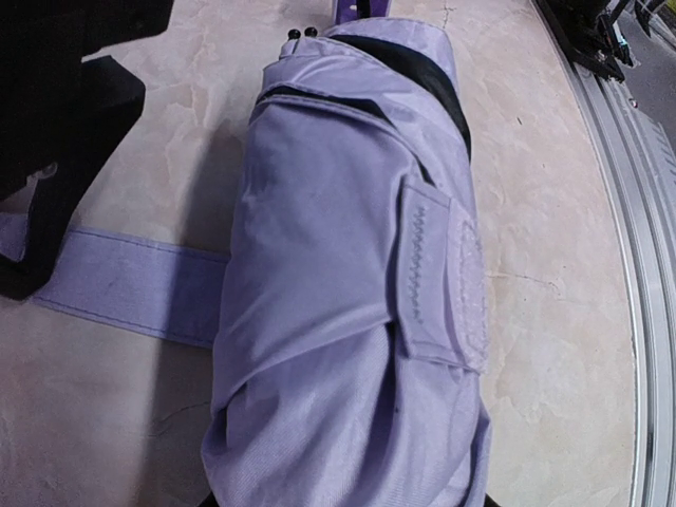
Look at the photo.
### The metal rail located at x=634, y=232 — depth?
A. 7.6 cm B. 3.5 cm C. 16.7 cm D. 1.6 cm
C. 16.7 cm

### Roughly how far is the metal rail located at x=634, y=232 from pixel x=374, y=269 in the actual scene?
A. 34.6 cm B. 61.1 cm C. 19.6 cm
C. 19.6 cm

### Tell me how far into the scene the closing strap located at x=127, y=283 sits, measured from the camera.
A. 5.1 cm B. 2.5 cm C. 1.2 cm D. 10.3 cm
D. 10.3 cm

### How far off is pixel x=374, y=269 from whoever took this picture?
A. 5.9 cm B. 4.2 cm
A. 5.9 cm

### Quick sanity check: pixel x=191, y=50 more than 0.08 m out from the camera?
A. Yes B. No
A. Yes

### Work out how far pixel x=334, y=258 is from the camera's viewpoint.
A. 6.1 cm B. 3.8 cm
A. 6.1 cm

